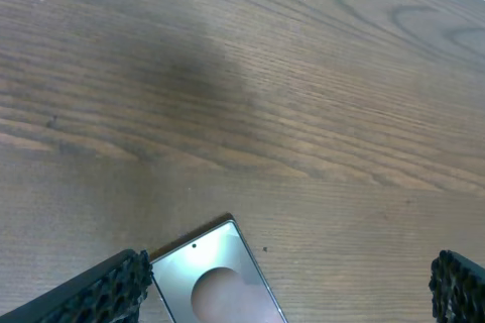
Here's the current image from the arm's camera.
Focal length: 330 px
The separation between the fingertips and the phone located at (219, 299) measures 198 mm.
